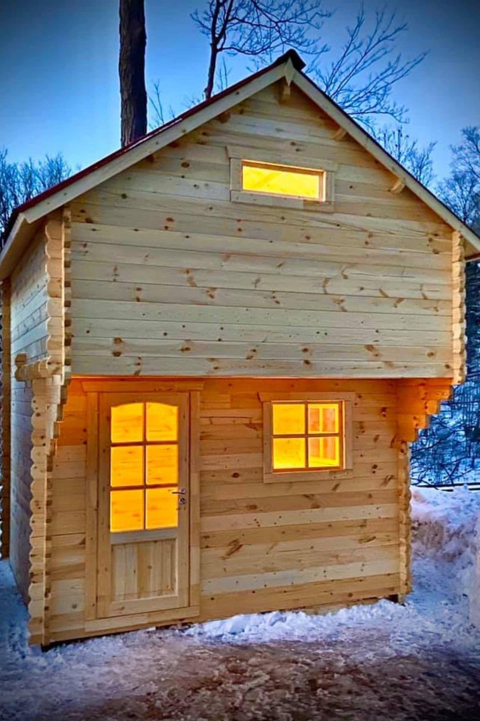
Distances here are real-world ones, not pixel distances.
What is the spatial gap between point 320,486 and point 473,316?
8.20m

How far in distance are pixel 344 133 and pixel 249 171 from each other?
37.3 inches

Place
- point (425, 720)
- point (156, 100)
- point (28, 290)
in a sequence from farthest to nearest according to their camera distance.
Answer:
1. point (156, 100)
2. point (28, 290)
3. point (425, 720)

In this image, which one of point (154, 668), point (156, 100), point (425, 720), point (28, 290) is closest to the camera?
point (425, 720)

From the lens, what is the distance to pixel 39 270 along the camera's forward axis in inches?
217

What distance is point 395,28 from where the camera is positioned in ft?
47.3

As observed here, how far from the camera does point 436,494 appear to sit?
9.80 m

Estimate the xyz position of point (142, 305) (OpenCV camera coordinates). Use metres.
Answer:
(-0.76, -0.43, 5.00)

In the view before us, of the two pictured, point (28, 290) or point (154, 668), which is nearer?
point (154, 668)

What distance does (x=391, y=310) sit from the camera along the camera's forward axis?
5871 mm

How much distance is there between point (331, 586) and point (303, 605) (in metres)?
0.35

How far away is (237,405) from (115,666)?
251 cm

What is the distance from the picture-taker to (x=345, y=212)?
5758mm

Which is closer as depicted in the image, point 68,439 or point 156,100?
point 68,439

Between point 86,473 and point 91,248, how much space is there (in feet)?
6.73

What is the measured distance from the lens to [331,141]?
5770 mm

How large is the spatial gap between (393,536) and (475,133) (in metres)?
11.8

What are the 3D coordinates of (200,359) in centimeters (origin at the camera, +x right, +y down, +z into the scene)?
(-32, 0, 518)

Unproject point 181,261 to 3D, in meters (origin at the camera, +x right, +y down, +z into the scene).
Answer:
(-0.47, -0.80, 5.16)

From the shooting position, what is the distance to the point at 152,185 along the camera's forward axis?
514 cm

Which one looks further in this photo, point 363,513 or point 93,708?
point 363,513

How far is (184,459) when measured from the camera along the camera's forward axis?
601cm

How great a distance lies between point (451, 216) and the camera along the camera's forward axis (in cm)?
606
